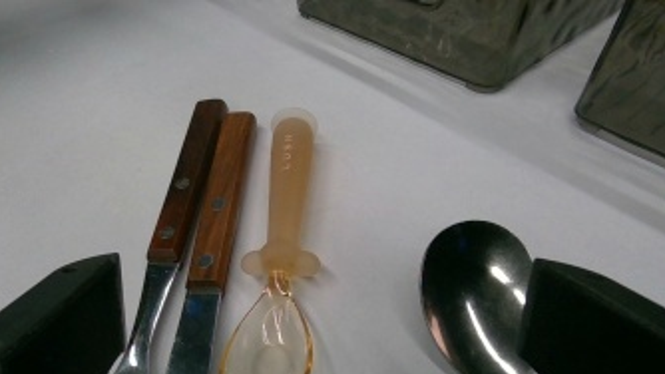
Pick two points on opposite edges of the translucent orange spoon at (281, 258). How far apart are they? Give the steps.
Physical size ~ 2.5 cm
Edges: (250, 252), (320, 267)
Size in the image = sqrt((320 - 250)**2 + (267 - 252)**2) = 72 px
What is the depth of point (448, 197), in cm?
16.5
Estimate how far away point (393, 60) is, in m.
0.23
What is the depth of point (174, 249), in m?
0.16
